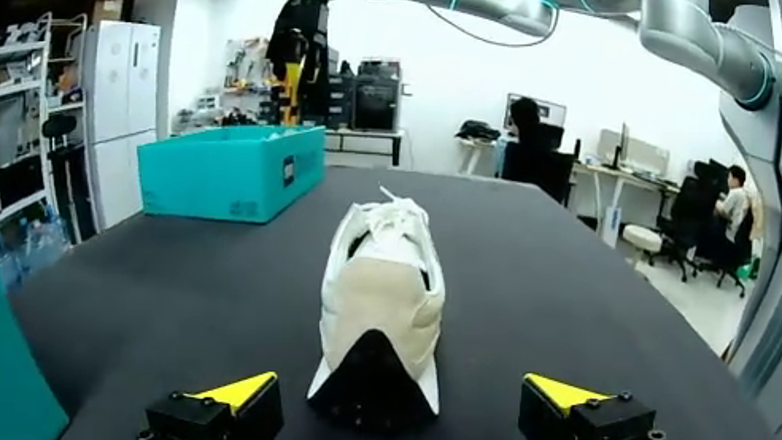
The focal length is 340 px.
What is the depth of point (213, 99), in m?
2.897
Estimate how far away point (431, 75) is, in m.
2.843
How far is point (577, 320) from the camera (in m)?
0.350
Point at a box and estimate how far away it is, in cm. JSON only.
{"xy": [240, 172], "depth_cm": 48.8}
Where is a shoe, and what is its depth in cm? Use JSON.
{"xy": [382, 291], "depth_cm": 18.4}
